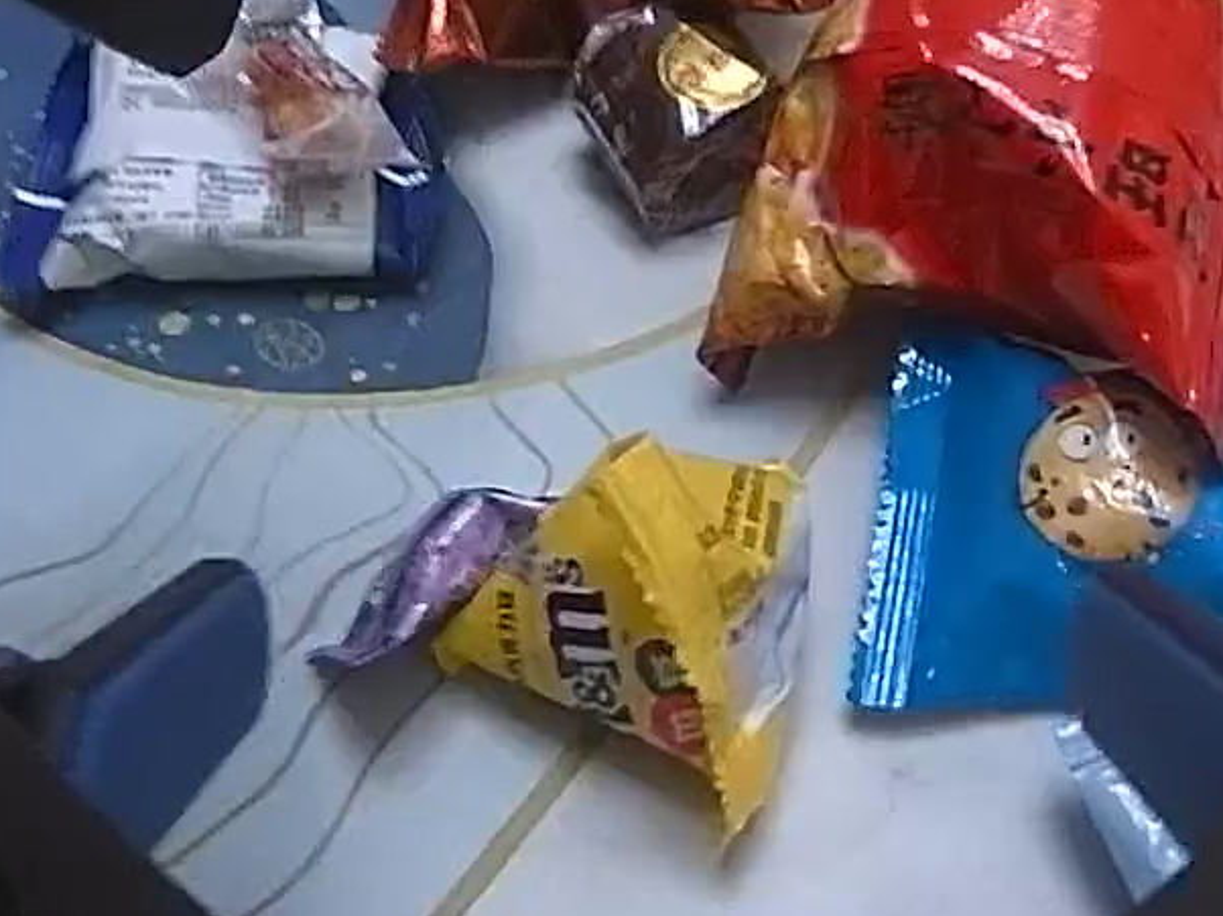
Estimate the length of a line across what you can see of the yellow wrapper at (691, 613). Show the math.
Actual size ≈ 3.9 cm
Edges: (539, 523), (794, 675)
Size in pixels = √((794 − 539)² + (675 − 523)²) = 297 px
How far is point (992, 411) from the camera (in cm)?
22.1
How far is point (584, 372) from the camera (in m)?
0.252
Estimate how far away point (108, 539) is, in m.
0.225
